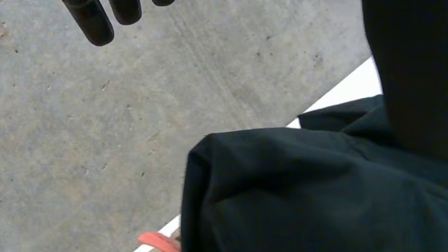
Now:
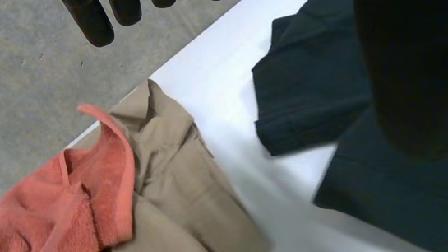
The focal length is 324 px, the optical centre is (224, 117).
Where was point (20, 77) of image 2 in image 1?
[80, 188]
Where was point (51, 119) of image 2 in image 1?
[104, 234]
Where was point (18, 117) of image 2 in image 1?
[71, 231]
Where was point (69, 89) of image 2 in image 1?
[127, 201]
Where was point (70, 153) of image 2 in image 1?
out of view
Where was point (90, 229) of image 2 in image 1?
out of view
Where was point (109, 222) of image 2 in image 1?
out of view
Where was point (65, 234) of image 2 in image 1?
out of view
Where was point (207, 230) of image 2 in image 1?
out of view
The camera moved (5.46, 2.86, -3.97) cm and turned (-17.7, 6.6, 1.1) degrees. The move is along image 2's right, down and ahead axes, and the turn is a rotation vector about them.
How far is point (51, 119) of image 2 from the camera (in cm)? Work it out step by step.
In image 1: (104, 234)
Lens distortion: small
With the camera's turn undone = (104, 234) rotated by (17.7, -6.6, -1.1) degrees = (70, 135)
Shift in x = 70 - 51 = 19 px
Pixels from centre = 70 - 224 = -154 px
Depth = (focal length * move right - pixels from centre * move ahead) / shift = (324 * 5.46 - (-154) * (-3.97)) / 19 = (1769.04 - 611.38) / 19 = 1157.66 / 19 = 60.9 cm
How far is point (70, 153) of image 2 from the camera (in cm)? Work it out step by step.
In image 1: out of view, so can't triangulate
Depth ~ 47.6 cm
